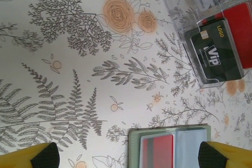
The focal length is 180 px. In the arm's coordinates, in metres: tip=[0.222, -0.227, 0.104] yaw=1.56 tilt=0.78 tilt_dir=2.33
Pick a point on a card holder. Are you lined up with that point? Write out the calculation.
Card holder: at (135, 162)
Spot straight below the gripper: (72, 127)
Gap right in the picture ≈ 0.070 m
Gap up in the picture ≈ -0.046 m
Picture right, in the arm's axes = (cos(yaw), sin(yaw)) = (cos(1.56), sin(1.56)) = (0.011, 1.000)
Picture up, in the arm's axes = (-sin(yaw), cos(yaw)) = (-1.000, 0.011)
Move = gap right × picture right + gap up × picture up = 0.070 × (0.011, 1.000) + (-0.046) × (-1.000, 0.011) = (0.047, 0.069) m
New position = tip + move = (0.222, -0.227) + (0.047, 0.069) = (0.269, -0.158) m
Length of the move = √(0.047² + 0.069²) = 0.083 m
Lined up (within 0.02 m)? 0.083 ≥ 0.02, so no
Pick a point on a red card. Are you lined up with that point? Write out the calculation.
Red card: at (157, 162)
Spot straight below the gripper: (72, 127)
Gap right in the picture ≈ 0.102 m
Gap up in the picture ≈ -0.053 m
Picture right, in the arm's axes = (cos(yaw), sin(yaw)) = (cos(1.56), sin(1.56)) = (0.011, 1.000)
Picture up, in the arm's axes = (-sin(yaw), cos(yaw)) = (-1.000, 0.011)
Move = gap right × picture right + gap up × picture up = 0.102 × (0.011, 1.000) + (-0.053) × (-1.000, 0.011) = (0.054, 0.101) m
New position = tip + move = (0.222, -0.227) + (0.054, 0.101) = (0.276, -0.126) m
Length of the move = √(0.054² + 0.101²) = 0.115 m
Lined up (within 0.02 m)? 0.115 ≥ 0.02, so no
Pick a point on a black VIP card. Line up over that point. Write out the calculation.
Black VIP card: at (217, 53)
Spot straight below the gripper: (72, 127)
Gap right in the picture ≈ 0.187 m
Gap up in the picture ≈ 0.085 m
Picture right, in the arm's axes = (cos(yaw), sin(yaw)) = (cos(1.56), sin(1.56)) = (0.011, 1.000)
Picture up, in the arm's axes = (-sin(yaw), cos(yaw)) = (-1.000, 0.011)
Move = gap right × picture right + gap up × picture up = 0.187 × (0.011, 1.000) + 0.085 × (-1.000, 0.011) = (-0.083, 0.188) m
New position = tip + move = (0.222, -0.227) + (-0.083, 0.188) = (0.139, -0.039) m
Length of the move = √((-0.083)² + 0.188²) = 0.206 m
Already lined up (within 0.02 m)? 0.206 ≥ 0.02, so no
